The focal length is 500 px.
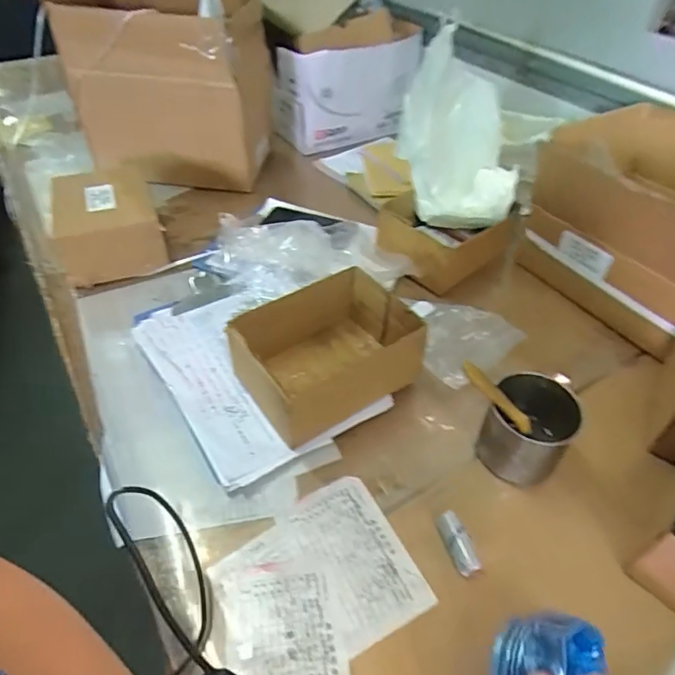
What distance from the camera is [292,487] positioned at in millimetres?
528

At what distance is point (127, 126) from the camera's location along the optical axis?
101.2cm

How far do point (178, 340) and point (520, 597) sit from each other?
1.661ft

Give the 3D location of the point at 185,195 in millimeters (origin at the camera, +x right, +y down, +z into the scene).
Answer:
(-301, -280, 982)

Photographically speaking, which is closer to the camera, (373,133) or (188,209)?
(188,209)

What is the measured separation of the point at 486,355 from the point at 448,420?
0.349 feet

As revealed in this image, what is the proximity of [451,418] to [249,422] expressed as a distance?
0.239 metres

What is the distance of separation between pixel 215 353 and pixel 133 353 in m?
0.115

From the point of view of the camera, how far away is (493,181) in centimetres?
78.0

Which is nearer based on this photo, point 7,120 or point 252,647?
point 252,647

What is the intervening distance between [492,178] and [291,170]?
503 mm

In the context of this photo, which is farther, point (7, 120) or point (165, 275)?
point (7, 120)

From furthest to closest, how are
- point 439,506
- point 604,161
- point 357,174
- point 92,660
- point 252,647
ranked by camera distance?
point 357,174
point 604,161
point 439,506
point 252,647
point 92,660

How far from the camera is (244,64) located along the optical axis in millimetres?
921

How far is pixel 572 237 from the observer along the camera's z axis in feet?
2.362

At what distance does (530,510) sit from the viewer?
516 millimetres

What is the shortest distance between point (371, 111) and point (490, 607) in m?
0.982

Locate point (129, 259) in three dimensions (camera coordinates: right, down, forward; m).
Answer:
(-0.324, -0.121, 0.774)

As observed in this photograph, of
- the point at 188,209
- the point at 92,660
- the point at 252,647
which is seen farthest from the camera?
the point at 188,209

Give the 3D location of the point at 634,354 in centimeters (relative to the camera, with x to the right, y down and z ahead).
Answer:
(40.1, 2.3, 67.1)

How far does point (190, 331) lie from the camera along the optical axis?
0.691 m

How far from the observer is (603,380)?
640mm

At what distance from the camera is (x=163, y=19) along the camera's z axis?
0.760 m
